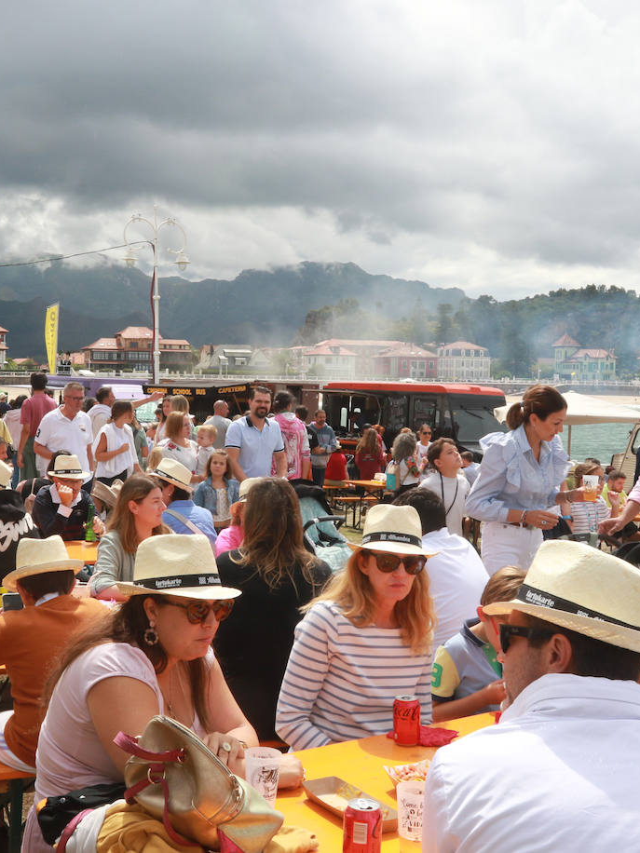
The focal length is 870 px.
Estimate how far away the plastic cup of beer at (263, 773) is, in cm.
230.7
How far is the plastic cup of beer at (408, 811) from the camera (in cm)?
221.9
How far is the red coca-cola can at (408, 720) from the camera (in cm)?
284.6
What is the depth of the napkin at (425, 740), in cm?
287.5
